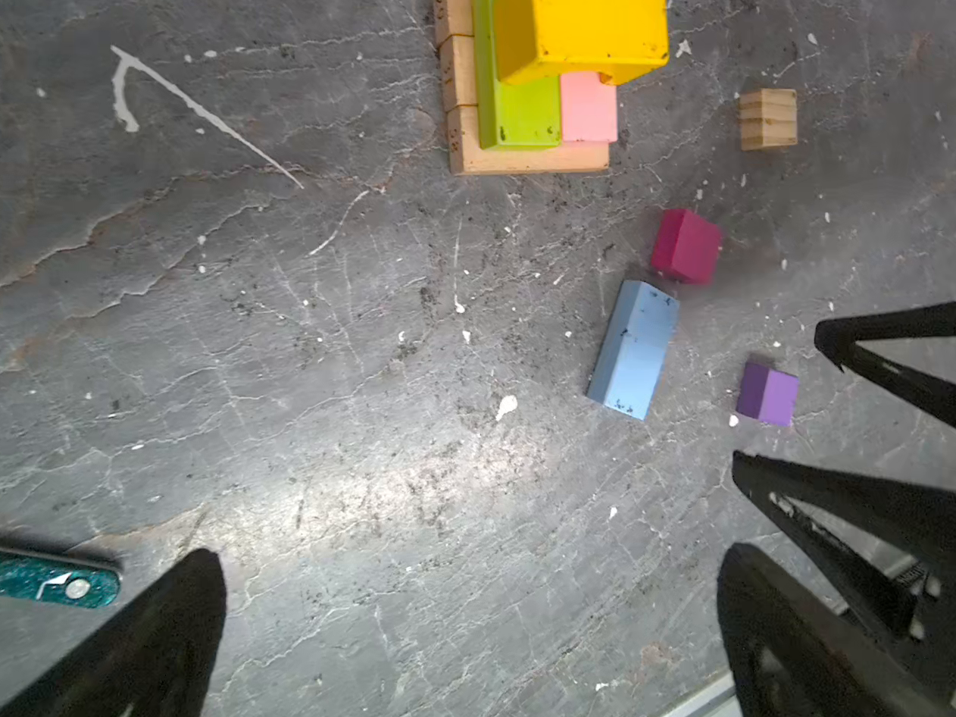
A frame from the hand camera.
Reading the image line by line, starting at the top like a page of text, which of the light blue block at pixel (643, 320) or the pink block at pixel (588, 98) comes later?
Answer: the light blue block
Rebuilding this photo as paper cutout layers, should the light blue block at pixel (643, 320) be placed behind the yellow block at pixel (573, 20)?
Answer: yes
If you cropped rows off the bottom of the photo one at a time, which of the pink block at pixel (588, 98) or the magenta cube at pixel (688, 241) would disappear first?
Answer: the magenta cube
